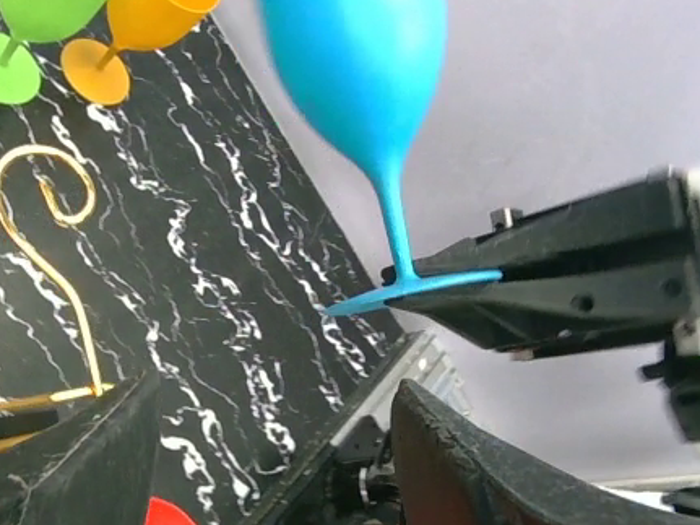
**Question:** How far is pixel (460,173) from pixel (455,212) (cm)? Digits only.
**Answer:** 5.0

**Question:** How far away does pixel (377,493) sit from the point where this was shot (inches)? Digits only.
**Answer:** 24.3

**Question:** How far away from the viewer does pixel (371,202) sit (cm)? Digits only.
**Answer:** 84.8

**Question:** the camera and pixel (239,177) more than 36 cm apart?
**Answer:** Yes.

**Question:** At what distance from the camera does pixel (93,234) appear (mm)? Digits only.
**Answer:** 583

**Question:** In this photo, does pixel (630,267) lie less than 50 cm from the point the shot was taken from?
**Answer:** Yes.

